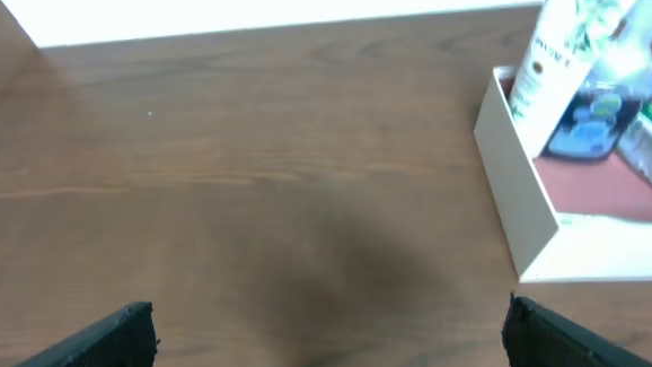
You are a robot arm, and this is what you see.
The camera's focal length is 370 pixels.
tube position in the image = (555, 53)
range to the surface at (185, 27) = 646 millimetres
